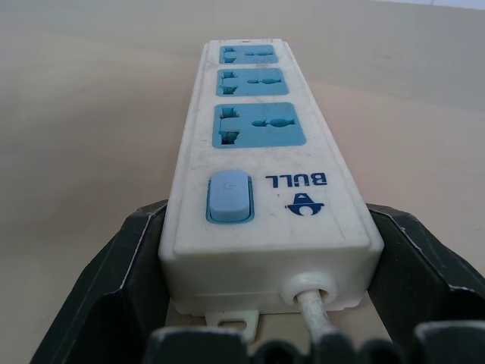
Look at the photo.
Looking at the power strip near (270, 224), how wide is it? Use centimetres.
5.4 centimetres
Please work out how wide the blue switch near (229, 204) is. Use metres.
0.011 metres
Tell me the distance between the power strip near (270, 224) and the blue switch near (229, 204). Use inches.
0.4 inches
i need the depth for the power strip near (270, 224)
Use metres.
0.074 metres
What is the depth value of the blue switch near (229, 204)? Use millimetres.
74 millimetres
